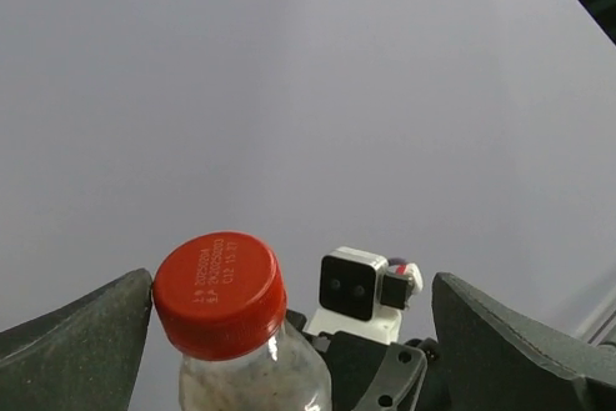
- Robot, is the bottle at pixel (254,382) under 3 centimetres from your finger tips?
- nope
